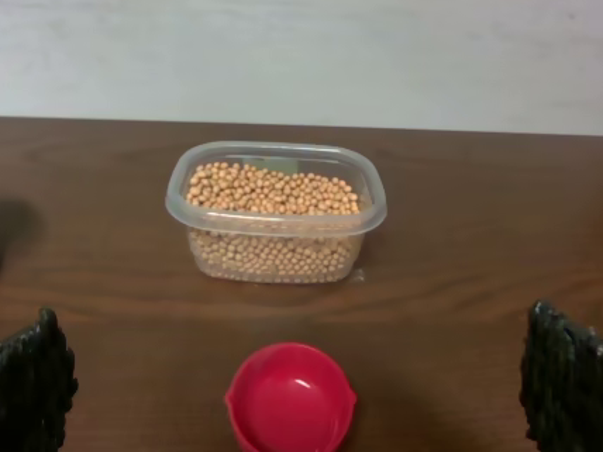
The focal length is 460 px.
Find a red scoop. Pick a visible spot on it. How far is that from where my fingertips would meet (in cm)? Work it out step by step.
Where the fingertips would meet: pixel (287, 364), depth ≈ 9.5 cm
Red scoop: pixel (290, 397), depth ≈ 25.2 cm
Ahead = object depth − fingertip depth = 25.2 − 9.5 = 15.7 cm
Right of the fingertips ≈ 0.2 cm
Down from the fingertips ≈ 7.6 cm
Distance = √(ahead² + right² + down²) = √(15.7² + 0.2² + 7.6²) = 17.4 cm
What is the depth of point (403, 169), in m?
0.53
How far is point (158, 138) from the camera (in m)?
0.57
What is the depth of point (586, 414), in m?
0.07
